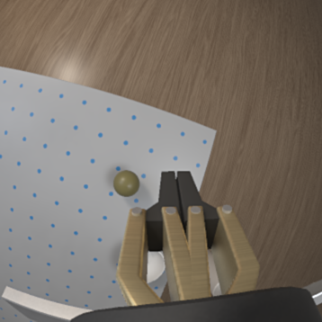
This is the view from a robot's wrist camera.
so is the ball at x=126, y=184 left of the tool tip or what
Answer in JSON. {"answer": true}
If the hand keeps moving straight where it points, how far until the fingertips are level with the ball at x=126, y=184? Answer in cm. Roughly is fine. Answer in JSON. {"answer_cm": 21}
